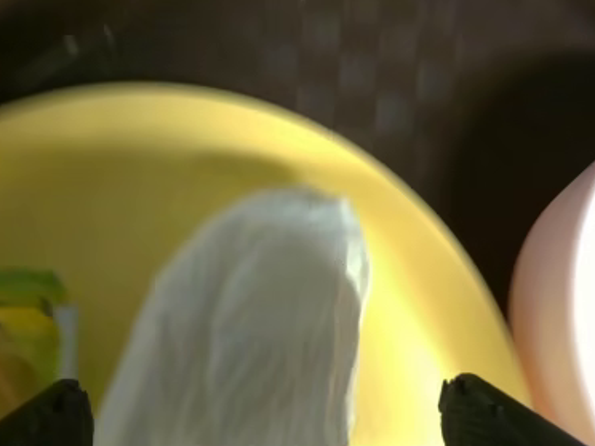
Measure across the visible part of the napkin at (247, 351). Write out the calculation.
Real span ≈ 5.1 cm
Opposite edges: (128, 342), (357, 361)
Span in the image = √((357 - 128)² + (361 - 342)²) = 230 px
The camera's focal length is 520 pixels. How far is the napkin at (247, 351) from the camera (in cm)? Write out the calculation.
Distance = focal length · real span / span in the image = 520 · 5.1 / 230 = 11.5 cm
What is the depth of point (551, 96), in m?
0.169
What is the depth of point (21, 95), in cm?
15.5
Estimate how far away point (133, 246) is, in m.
0.146
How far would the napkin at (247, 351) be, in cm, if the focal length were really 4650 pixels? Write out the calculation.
Distance = focal length · real span / span in the image = 4650 · 5.1 / 230 = 103.1 cm
